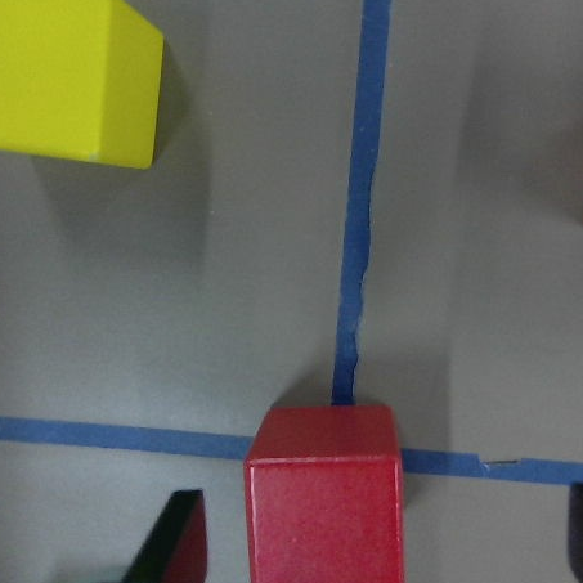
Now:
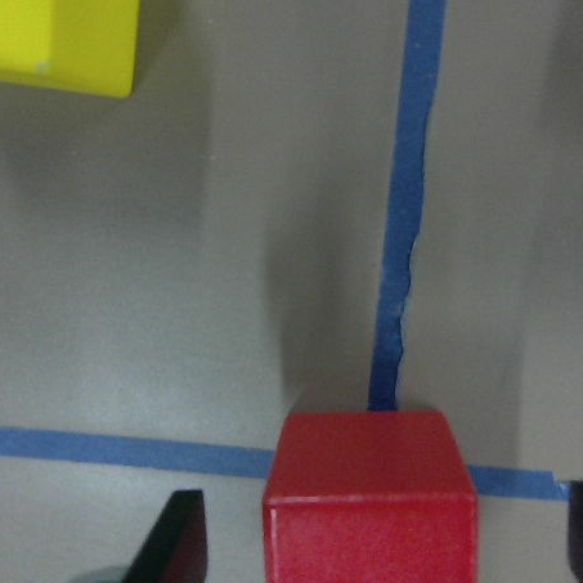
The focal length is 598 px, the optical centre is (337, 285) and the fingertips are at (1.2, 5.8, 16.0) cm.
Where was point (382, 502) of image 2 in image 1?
[331, 462]
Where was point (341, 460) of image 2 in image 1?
[305, 436]
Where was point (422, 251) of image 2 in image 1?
[370, 281]
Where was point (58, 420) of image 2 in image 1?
[91, 414]
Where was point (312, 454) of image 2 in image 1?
[284, 434]
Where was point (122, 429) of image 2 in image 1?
[141, 421]
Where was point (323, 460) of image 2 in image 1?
[292, 436]
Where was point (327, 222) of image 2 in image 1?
[298, 259]
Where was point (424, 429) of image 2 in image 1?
[372, 416]
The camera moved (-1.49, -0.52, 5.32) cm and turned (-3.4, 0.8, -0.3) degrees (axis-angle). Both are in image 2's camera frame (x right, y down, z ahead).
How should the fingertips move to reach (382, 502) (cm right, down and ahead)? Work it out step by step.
Match in image 1: (331, 462)
Lens distortion: small
Corrected for the turn = (331, 462) rotated by (3.4, -0.8, 0.3) degrees = (322, 424)
Parallax in y = 424 - 502 = -78 px
Pixels from centre = 424 - 285 = 139 px
Depth = (focal length · move down - pixels from centre · move ahead) / parallax = (598 · (-0.52) - 139 · 5.32) / (-78) = (-310.96 - 739.48) / (-78) = -1050.44 / (-78) = 13.5 cm
Right of the camera = (x - centre x) · depth / focal length = (382 - 337) · 13.5 / 598 = 1.0 cm
Down from the camera = (y - centre y) · depth / focal length = (502 - 285) · 13.5 / 598 = 4.9 cm
Offset = (right, down, depth) - fingertips = (1.0, 4.9, 13.5) - (1.2, 5.8, 16.0) = (-0.2, -0.9, -2.5) cm
If I closed now, would that point be between the fingertips? maybe
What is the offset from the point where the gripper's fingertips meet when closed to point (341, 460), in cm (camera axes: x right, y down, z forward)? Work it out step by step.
Match in image 1: (305, 436)
Lens distortion: small
Corrected for the turn = (305, 436) rotated by (3.4, -0.8, 0.3) degrees = (296, 399)
Parallax in y = 399 - 460 = -61 px
Pixels from centre = 399 - 285 = 114 px
Depth = (focal length · move down - pixels from centre · move ahead) / parallax = (598 · (-0.52) - 114 · 5.32) / (-61) = (-310.96 - 606.48) / (-61) = -917.44 / (-61) = 15.0 cm
Right of the camera = (x - centre x) · depth / focal length = (341 - 337) · 15.0 / 598 = 0.1 cm
Down from the camera = (y - centre y) · depth / focal length = (460 - 285) · 15.0 / 598 = 4.4 cm
Offset = (right, down, depth) - fingertips = (0.1, 4.4, 15.0) - (1.2, 5.8, 16.0) = (-1.1, -1.4, -1.0) cm
If I closed now, would that point be between the fingertips? maybe
